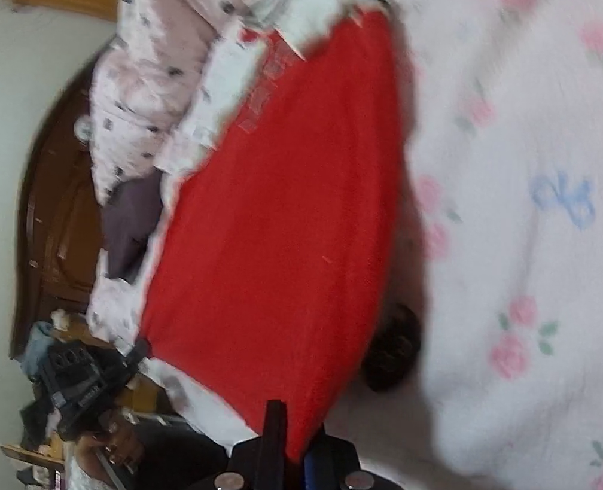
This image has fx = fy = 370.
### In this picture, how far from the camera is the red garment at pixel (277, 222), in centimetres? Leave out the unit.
19

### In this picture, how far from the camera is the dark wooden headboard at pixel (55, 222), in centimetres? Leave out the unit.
140

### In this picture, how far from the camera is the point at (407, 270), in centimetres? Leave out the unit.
12

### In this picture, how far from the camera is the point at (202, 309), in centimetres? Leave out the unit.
25

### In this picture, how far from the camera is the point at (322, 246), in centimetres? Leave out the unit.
15

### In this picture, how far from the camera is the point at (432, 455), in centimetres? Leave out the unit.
10

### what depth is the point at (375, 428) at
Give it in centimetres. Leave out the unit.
12

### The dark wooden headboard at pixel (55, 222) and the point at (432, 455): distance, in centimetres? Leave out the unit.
173

